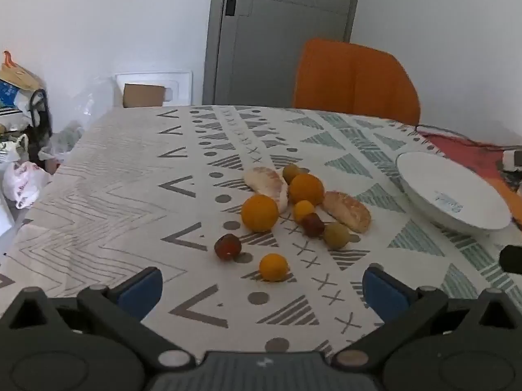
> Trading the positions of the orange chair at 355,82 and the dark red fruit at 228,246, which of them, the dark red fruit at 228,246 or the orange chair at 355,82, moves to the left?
the orange chair
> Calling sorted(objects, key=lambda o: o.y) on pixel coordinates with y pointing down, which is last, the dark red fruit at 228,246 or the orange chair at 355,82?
the dark red fruit
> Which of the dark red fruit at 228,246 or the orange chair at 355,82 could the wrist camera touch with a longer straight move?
the orange chair
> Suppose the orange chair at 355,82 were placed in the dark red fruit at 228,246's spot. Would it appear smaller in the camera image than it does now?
no
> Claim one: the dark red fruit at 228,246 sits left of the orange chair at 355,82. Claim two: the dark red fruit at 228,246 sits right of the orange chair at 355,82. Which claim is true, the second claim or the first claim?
the first claim
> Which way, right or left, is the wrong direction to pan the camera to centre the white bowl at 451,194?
left
